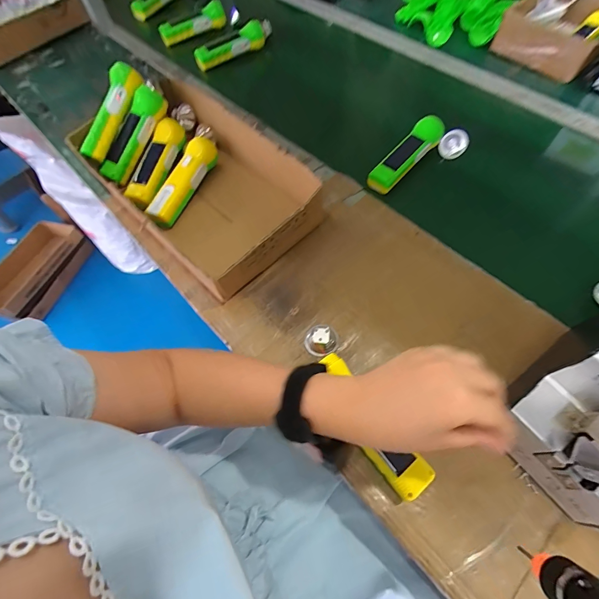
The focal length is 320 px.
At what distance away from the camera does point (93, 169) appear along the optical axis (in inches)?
21.05

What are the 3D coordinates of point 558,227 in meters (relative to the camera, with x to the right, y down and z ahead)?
(0.705, -0.196, 0.871)

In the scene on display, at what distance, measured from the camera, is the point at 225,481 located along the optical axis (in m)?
0.38

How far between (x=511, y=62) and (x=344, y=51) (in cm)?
68.9

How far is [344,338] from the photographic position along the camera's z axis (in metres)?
0.43

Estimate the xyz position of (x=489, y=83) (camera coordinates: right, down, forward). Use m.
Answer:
(0.393, -0.445, 0.661)

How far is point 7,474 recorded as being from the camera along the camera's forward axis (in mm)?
160

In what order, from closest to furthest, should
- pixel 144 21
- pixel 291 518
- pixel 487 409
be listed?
pixel 487 409, pixel 291 518, pixel 144 21

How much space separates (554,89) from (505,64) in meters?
0.13

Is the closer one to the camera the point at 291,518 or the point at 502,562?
the point at 502,562

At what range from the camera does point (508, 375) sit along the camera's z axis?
39.3 centimetres

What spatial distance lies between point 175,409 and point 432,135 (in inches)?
22.55

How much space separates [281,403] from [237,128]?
487 millimetres

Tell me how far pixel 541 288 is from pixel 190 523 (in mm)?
1108

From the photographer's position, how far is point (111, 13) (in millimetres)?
975

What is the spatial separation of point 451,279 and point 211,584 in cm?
42.1

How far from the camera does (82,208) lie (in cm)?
107.4

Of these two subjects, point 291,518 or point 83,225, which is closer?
point 291,518

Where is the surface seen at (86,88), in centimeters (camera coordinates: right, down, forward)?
(-50.5, -50.0, 75.9)

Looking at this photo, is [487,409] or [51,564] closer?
[51,564]

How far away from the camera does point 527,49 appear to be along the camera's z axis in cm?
71.6

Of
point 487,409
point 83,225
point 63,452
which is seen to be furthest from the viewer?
point 83,225

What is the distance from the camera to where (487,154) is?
2.649 ft
